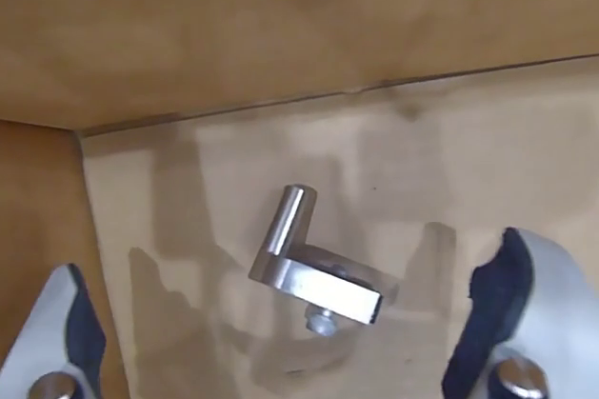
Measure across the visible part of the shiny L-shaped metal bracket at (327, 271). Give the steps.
Physical span: about 4.5 cm
Endpoints: (270, 224), (378, 313)
Span in the image = sqrt((378 - 270)^2 + (313 - 224)^2) = 140 px
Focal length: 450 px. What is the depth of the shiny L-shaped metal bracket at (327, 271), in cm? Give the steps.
Distance = focal length * physical span / span in the image = 450 * 4.5 / 140 = 14.5 cm
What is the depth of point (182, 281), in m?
0.168
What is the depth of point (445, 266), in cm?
15.4
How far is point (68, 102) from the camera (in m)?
0.118
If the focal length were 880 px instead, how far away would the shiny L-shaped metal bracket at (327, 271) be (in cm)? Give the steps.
Distance = focal length * physical span / span in the image = 880 * 4.5 / 140 = 28.3 cm
